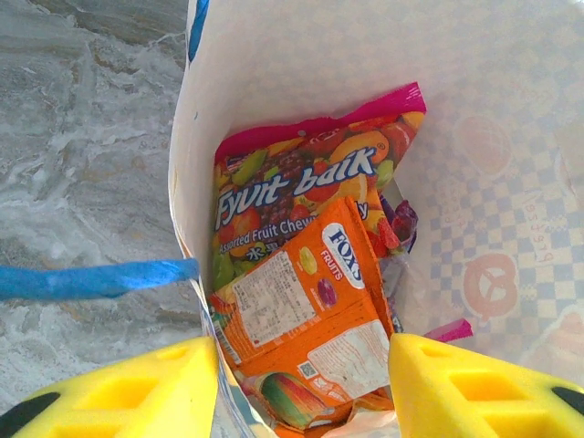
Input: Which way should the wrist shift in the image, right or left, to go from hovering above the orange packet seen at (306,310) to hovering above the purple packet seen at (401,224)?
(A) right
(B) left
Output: (A) right
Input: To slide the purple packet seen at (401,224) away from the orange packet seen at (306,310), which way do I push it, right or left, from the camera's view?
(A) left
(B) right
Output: (B) right
